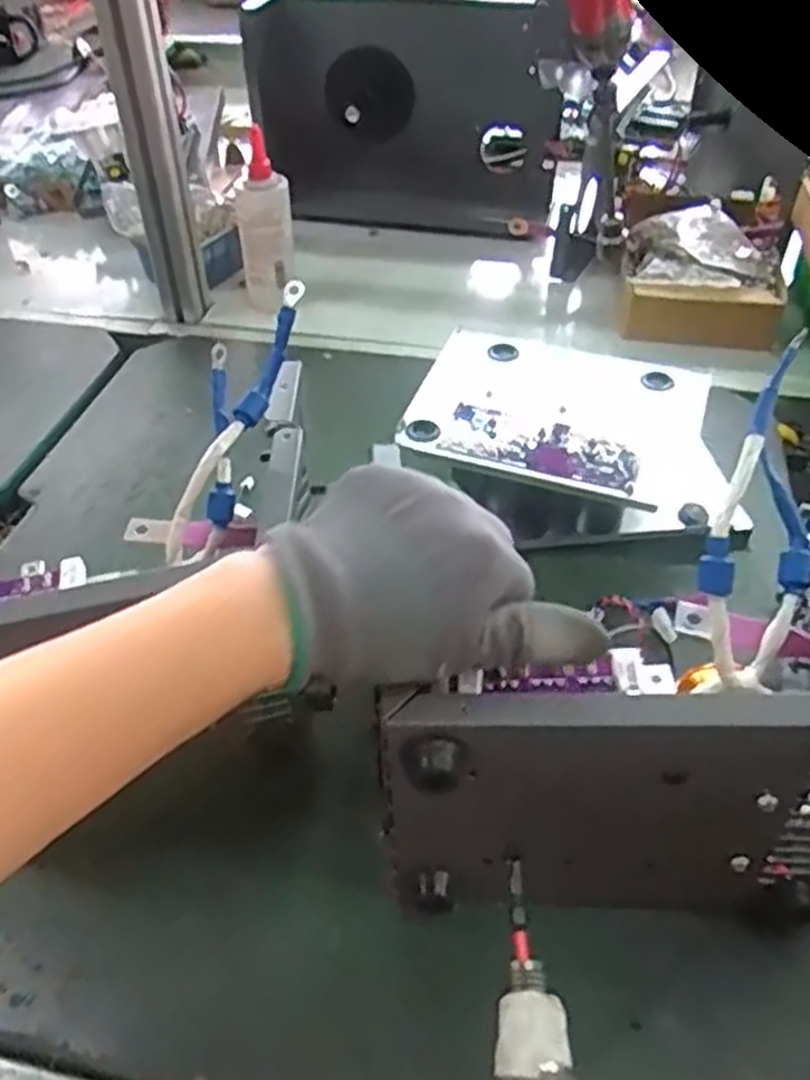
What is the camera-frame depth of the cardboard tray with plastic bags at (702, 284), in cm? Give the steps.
Opposite edges: (622, 291), (784, 291)
Real span across the line of sight ≈ 16.0 cm
Apparent span = 784 - 622 = 162 px
Focal length ≈ 840 px
Depth = focal length × real span / apparent span = 840 × 16.0 / 162 = 83.0 cm
